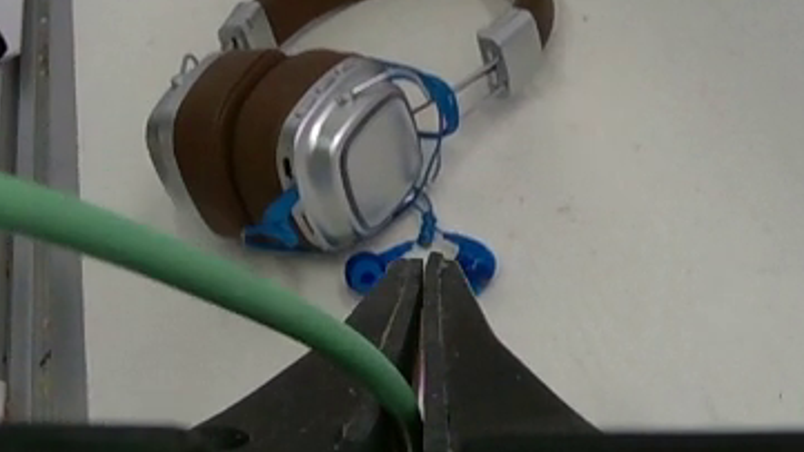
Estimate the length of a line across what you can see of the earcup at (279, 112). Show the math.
Physical span ≈ 6.3 cm
Opposite edges: (238, 194), (310, 51)
Span in the image = √((310 − 238)² + (194 − 51)²) = 160 px
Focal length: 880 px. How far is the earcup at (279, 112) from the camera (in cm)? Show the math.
Depth = focal length × physical span / span in the image = 880 × 6.3 / 160 = 34.6 cm
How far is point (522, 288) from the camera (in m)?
0.335
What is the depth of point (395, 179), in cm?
35.1
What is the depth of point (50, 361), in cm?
36.5
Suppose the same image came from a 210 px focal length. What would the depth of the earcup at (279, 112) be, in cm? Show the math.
Depth = focal length × physical span / span in the image = 210 × 6.3 / 160 = 8.3 cm
